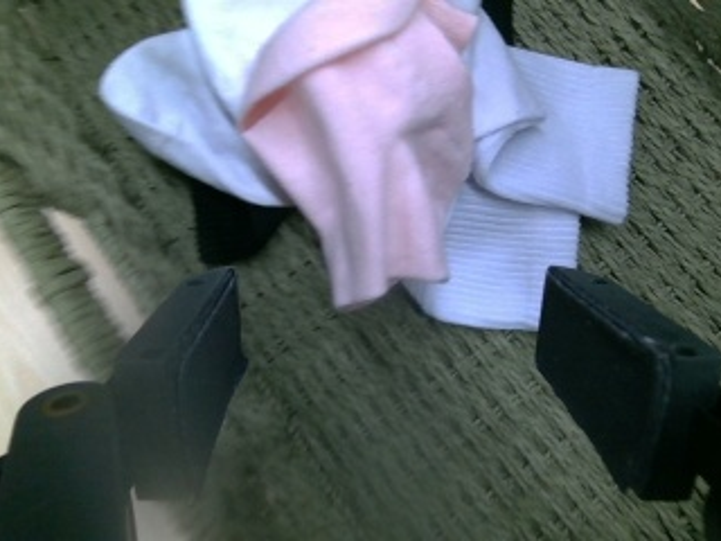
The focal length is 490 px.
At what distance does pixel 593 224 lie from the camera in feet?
0.718

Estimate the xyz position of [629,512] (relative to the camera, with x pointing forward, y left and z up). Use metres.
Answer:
(0.206, -0.112, -0.101)

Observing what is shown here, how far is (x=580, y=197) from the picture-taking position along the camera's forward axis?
0.203m

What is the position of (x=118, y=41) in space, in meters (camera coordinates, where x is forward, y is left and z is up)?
(0.232, 0.117, 0.111)

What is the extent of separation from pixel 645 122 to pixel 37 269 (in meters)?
0.240

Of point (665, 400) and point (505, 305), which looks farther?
point (505, 305)

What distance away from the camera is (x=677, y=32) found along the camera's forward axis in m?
0.224

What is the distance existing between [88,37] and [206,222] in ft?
0.379

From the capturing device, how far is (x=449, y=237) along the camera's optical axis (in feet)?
0.681

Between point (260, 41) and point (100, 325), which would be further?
point (260, 41)

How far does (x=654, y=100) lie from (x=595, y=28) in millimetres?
42

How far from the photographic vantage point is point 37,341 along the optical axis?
0.225 m

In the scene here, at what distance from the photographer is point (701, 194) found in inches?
8.59

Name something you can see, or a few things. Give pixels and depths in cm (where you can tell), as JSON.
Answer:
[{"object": "pink cloth", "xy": [377, 147]}, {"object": "white cloths", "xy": [535, 215], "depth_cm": 20.9}]

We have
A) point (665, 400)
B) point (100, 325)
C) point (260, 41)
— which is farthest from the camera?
point (260, 41)

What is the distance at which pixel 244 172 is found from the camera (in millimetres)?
203

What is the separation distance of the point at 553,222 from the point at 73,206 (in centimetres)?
18.0

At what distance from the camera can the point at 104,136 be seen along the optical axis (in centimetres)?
22.7
